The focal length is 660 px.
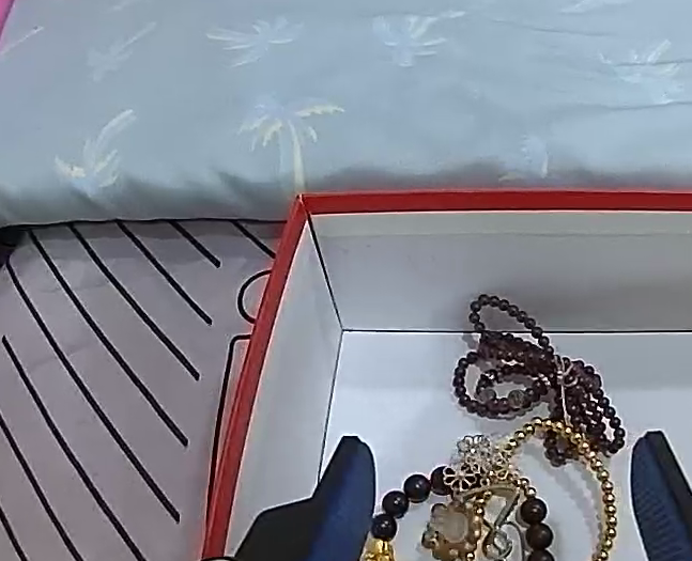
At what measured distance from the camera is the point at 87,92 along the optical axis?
30.3 cm

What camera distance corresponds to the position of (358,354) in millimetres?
228

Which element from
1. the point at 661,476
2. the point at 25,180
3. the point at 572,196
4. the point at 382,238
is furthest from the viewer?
the point at 25,180

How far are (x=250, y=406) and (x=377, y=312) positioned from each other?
80 millimetres

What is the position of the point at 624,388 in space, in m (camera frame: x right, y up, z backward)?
(0.090, -0.036, -0.200)

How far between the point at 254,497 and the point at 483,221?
99 millimetres

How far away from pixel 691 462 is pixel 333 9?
0.866 ft

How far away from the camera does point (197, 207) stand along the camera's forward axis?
260mm

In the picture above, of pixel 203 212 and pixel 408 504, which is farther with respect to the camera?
pixel 203 212

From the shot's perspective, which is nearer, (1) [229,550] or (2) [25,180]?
(1) [229,550]

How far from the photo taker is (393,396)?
0.707 feet

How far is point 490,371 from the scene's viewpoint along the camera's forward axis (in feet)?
0.684

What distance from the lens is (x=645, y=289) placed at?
0.195 meters

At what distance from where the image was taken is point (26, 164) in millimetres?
275

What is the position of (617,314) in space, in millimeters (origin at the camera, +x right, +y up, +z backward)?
(90, -12, -206)

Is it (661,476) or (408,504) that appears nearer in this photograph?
(661,476)

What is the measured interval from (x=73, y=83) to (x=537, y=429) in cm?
27.7

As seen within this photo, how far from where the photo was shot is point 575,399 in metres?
0.188

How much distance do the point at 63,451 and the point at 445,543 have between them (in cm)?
14.0

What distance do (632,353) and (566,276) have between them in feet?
0.132

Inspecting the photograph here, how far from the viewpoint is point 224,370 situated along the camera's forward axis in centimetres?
23.2

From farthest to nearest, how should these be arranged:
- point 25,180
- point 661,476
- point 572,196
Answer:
point 25,180 → point 572,196 → point 661,476

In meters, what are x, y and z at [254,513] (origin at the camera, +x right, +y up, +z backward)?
(-0.024, -0.054, -0.149)
